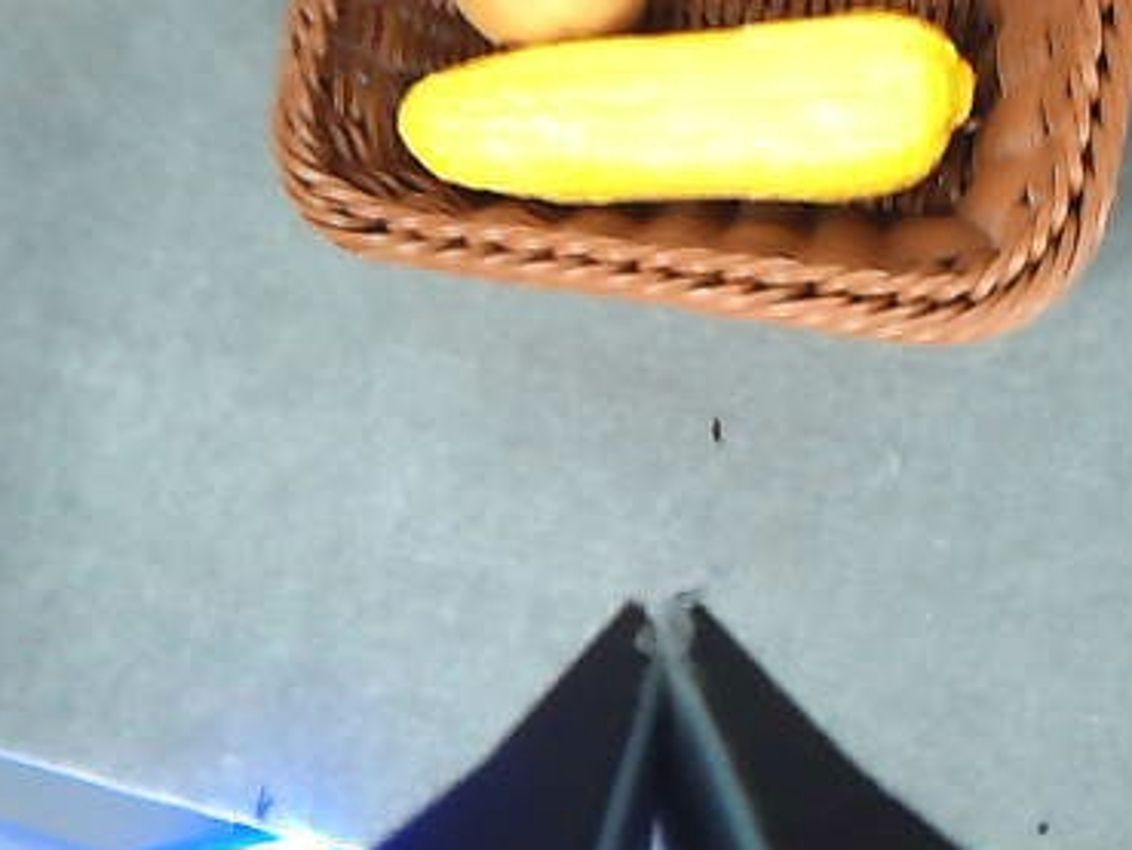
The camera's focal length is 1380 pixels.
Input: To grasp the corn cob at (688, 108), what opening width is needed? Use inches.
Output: 1.5 inches, roughly.
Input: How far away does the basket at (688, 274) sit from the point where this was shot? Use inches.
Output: It's 12.0 inches away.
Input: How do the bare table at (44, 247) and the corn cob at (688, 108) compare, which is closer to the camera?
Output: That would be the corn cob.
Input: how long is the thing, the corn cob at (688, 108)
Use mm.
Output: My estimate is 132 millimetres.
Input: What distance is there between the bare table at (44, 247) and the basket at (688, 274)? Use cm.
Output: Roughly 22.0 centimetres in a straight line.
